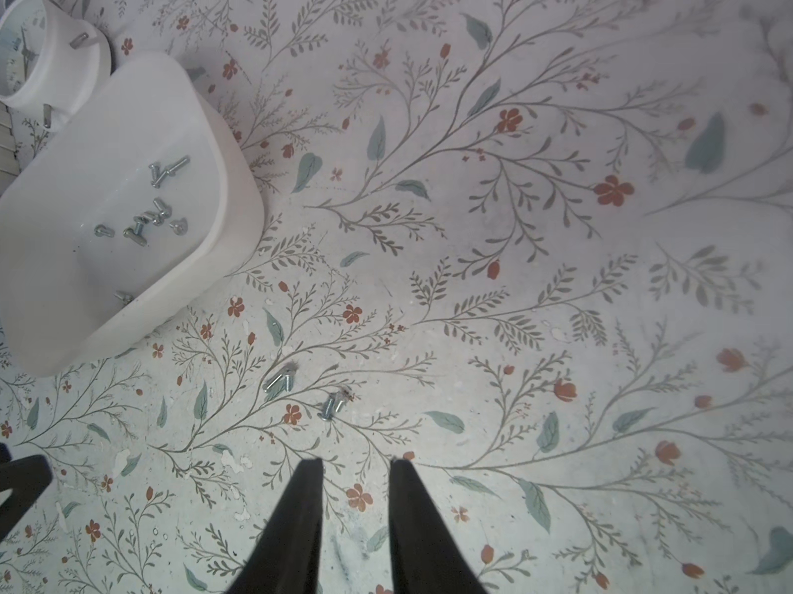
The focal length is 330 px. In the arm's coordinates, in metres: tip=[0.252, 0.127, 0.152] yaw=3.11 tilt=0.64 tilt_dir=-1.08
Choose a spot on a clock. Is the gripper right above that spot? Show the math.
Clock: at (46, 66)
Going straight down, the gripper lands at: (427, 387)
Gap right in the image ≈ -0.334 m
Gap up in the image ≈ 0.256 m
Image right, in the arm's axes = (cos(yaw), sin(yaw)) = (cos(3.11), sin(3.11)) = (-1.000, 0.032)
Image up, in the arm's axes = (-sin(yaw), cos(yaw)) = (-0.032, -1.000)
Move = gap right · image right + gap up · image up = -0.334 · (-1.000, 0.032) + 0.256 · (-0.032, -1.000) = (0.326, -0.267) m
New position = tip + move = (0.252, 0.127) + (0.326, -0.267) = (0.578, -0.140) m
Length of the move = √(0.326² + (-0.267)²) = 0.421 m
Lined up (within 0.02 m)? 0.421 ≥ 0.02, so no
